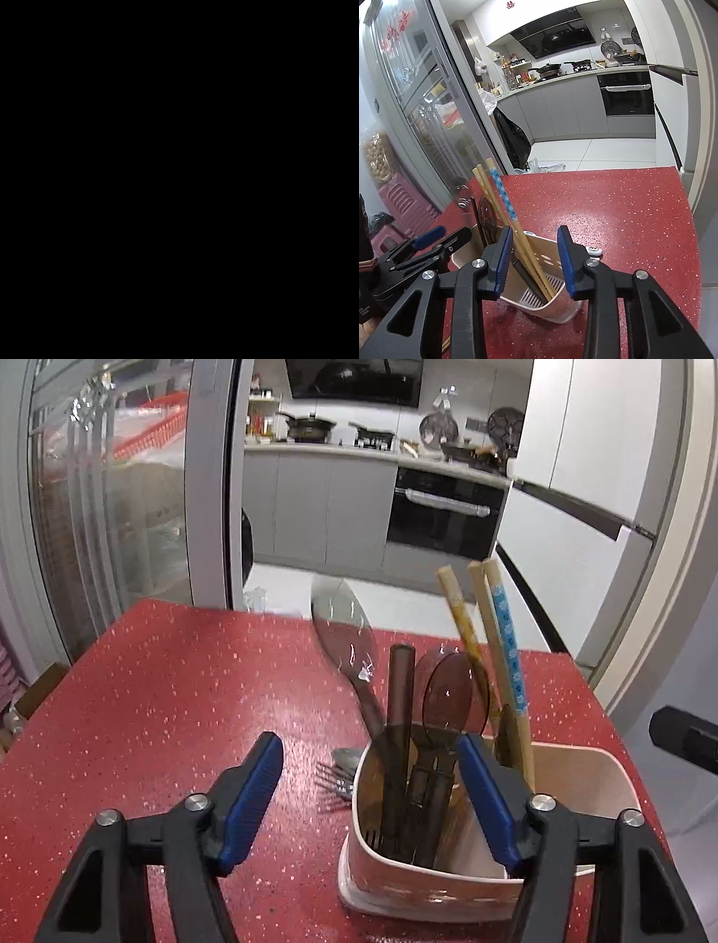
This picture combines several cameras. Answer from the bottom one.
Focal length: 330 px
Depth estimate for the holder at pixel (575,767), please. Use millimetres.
160 millimetres
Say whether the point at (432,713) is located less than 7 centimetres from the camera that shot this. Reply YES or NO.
NO
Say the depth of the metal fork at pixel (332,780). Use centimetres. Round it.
27 centimetres
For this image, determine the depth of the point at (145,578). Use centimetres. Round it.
58 centimetres
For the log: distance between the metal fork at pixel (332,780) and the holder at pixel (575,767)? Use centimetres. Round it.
20 centimetres
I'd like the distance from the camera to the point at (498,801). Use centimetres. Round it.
7 centimetres
